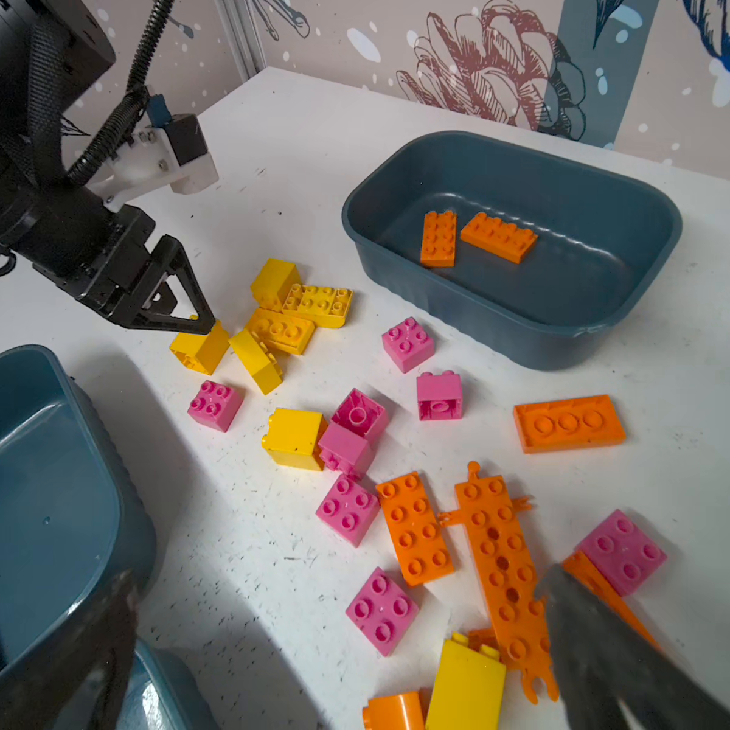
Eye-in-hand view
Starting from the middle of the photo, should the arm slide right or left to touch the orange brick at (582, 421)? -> right
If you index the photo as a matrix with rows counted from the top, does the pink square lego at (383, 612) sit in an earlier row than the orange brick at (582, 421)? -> no
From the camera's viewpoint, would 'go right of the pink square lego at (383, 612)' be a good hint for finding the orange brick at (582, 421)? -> yes
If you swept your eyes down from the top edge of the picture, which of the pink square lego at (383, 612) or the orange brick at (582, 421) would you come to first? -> the orange brick
